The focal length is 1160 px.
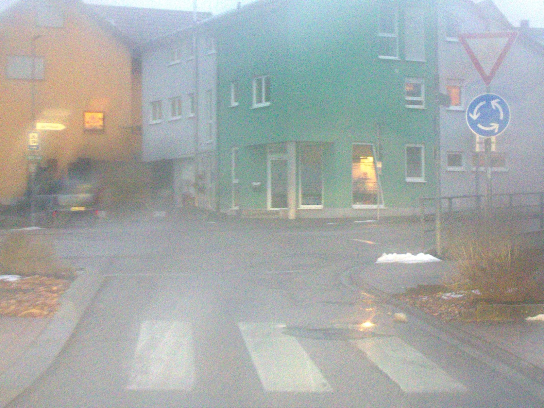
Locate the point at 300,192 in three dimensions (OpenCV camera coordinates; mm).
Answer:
(1036, -404, 43133)

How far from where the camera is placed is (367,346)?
10727 mm

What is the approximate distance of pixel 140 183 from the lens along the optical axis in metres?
46.4

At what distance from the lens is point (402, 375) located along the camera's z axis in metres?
9.33

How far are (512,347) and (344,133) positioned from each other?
111 feet

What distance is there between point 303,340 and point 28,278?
566cm

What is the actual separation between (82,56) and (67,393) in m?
52.5

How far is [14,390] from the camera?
321 inches

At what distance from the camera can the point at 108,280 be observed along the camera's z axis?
1678 centimetres

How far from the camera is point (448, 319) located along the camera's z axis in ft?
42.9

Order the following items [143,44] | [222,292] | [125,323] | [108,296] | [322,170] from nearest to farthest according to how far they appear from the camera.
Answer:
1. [125,323]
2. [108,296]
3. [222,292]
4. [322,170]
5. [143,44]

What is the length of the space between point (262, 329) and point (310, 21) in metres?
32.2

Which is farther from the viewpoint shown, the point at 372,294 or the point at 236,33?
the point at 236,33

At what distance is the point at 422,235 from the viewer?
1575cm

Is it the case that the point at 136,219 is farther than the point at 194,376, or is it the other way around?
the point at 136,219

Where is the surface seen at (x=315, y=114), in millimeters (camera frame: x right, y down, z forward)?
(1635, -3335, 43450)

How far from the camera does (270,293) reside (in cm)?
1625

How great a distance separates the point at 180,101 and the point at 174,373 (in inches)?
1791

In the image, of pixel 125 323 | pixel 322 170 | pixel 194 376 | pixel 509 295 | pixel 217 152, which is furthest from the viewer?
pixel 217 152

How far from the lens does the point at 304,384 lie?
8.76 meters

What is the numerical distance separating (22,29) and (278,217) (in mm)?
21037

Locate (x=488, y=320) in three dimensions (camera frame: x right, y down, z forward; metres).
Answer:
(2.30, 1.23, 12.41)

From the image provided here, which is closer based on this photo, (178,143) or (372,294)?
(372,294)
